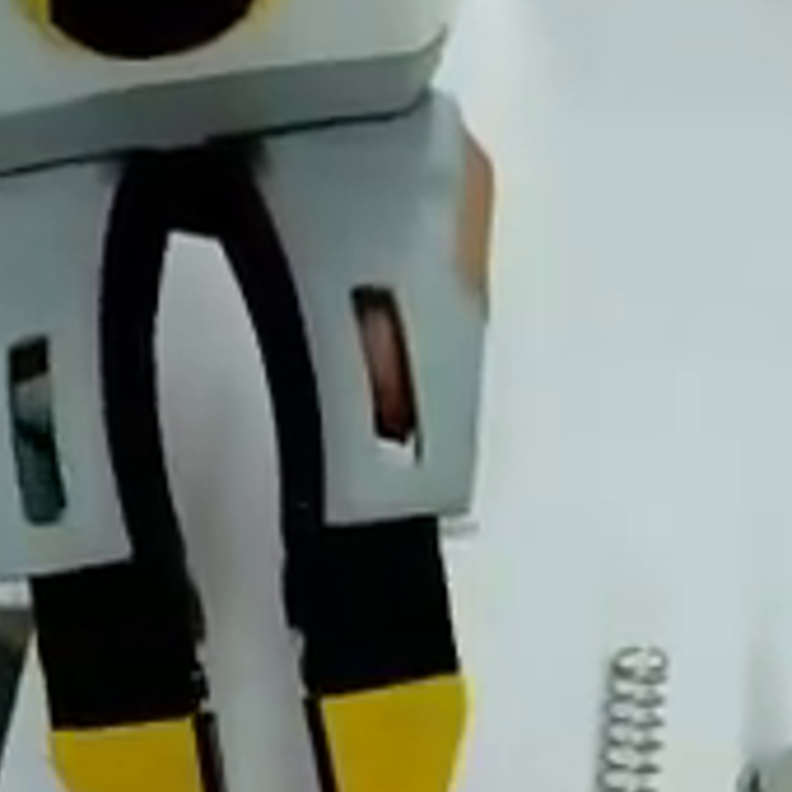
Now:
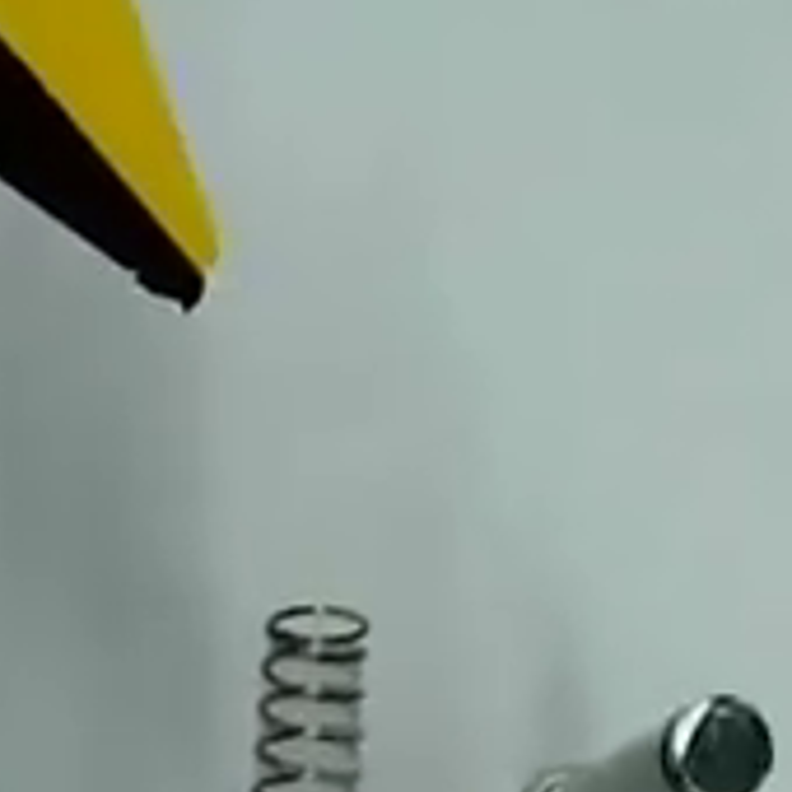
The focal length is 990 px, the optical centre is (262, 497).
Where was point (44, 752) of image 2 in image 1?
[472, 726]
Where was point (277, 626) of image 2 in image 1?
[617, 661]
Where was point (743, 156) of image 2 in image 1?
out of view
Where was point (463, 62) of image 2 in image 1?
[722, 289]
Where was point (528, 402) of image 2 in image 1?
[757, 538]
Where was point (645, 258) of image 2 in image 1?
out of view
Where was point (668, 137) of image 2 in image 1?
out of view
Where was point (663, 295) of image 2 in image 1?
out of view
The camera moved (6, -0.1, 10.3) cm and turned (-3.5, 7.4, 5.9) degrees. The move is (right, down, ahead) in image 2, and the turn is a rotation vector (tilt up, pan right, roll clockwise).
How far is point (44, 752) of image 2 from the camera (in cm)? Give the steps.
Same point in image 1: (472, 726)
Lens distortion: too large to triangulate
Estimated depth ~ 14.6 cm
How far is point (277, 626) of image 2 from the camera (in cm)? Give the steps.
Same point in image 1: (617, 661)
Lens distortion: too large to triangulate
Estimated depth ~ 15.2 cm
